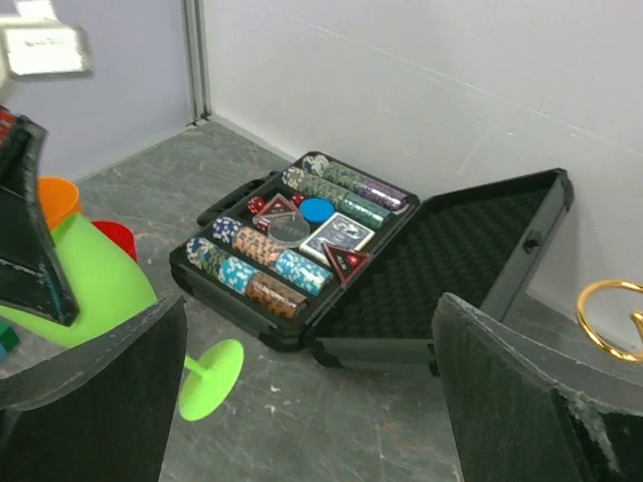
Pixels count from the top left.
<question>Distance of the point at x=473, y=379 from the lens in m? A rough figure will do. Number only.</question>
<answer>0.11</answer>
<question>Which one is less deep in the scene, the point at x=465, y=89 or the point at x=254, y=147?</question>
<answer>point at x=465, y=89</answer>
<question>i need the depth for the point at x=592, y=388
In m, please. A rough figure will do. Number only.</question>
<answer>0.08</answer>
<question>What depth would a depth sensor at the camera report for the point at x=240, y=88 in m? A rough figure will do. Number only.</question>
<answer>0.93</answer>
